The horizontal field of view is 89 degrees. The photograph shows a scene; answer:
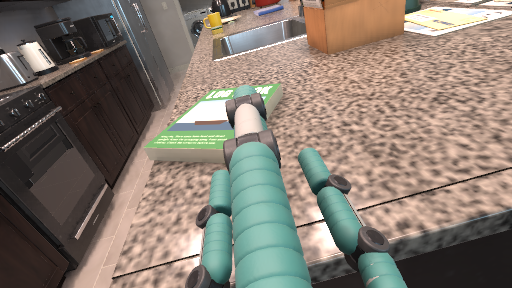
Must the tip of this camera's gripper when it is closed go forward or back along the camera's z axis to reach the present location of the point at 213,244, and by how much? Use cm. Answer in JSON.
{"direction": "back", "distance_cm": 3.8}

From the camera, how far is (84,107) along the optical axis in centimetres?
188.0

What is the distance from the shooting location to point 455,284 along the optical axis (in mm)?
335

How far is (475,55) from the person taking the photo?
460mm

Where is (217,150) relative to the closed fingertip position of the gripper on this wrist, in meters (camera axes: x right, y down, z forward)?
(-0.054, 0.001, 0.171)

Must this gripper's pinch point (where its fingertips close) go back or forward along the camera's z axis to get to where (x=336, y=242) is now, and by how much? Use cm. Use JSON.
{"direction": "back", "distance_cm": 4.7}

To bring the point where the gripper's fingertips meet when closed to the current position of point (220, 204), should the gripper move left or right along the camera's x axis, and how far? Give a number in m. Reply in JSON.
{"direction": "left", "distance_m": 0.025}

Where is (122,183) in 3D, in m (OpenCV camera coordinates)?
(-1.094, 0.324, 2.142)

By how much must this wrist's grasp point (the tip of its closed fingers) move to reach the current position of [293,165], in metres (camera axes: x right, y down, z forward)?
(0.042, 0.019, 0.142)

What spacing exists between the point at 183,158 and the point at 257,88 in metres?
0.209

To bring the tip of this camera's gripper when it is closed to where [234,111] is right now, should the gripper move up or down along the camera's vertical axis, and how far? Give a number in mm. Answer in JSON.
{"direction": "up", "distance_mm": 23}

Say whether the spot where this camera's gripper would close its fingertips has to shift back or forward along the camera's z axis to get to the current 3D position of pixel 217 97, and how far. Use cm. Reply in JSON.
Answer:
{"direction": "forward", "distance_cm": 34.0}

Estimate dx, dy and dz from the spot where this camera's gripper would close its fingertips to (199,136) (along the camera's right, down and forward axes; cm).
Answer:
(-8.7, -1.9, 21.3)

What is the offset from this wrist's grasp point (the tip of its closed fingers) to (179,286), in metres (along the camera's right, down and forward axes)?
(-0.067, 0.111, 0.042)

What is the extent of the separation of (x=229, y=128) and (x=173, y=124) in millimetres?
122

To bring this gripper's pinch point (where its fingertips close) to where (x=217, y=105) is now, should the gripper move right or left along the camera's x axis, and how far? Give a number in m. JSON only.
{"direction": "left", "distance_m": 0.074}

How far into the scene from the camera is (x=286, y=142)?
1.199 feet

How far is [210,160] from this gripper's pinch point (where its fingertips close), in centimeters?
19.9

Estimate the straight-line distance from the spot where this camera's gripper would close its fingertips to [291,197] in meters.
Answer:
0.114

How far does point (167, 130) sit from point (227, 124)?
0.110 m
